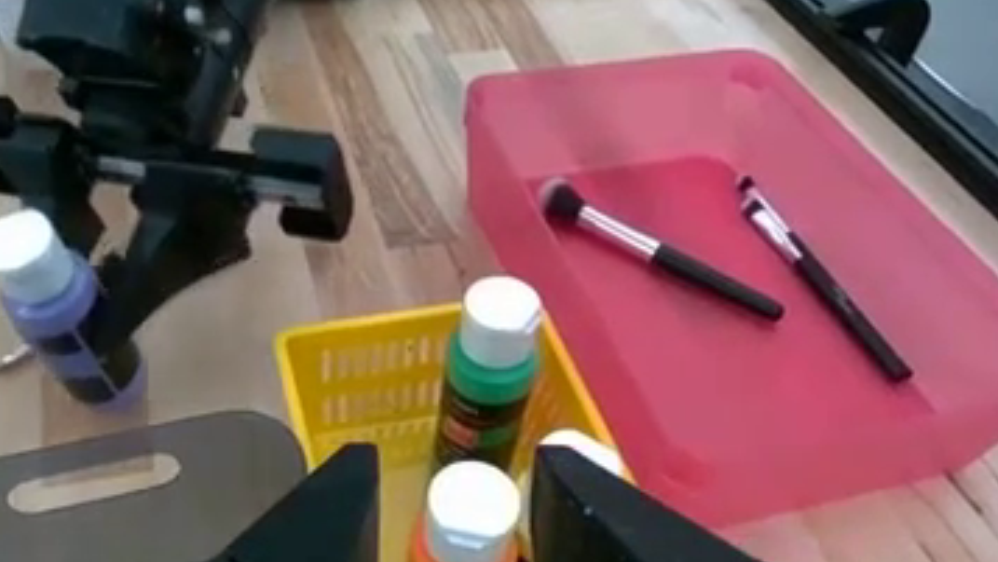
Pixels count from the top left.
Please say which is farther from the gripper's fingertips: the red tray at (x=758, y=418) or the green paint bottle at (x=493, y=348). Answer: the red tray
I need the white cap at (x=473, y=499) at the red tray at (x=758, y=418). Do I move it left or right in the picture? Answer: right
Picture-wise, does getting the green paint bottle to the white cap at (x=473, y=499) require moving it down or up? Answer: down
Is the red tray at (x=758, y=418) at a smaller or larger distance from the camera than the white cap at (x=473, y=499)? Say closer or farther. Answer: farther
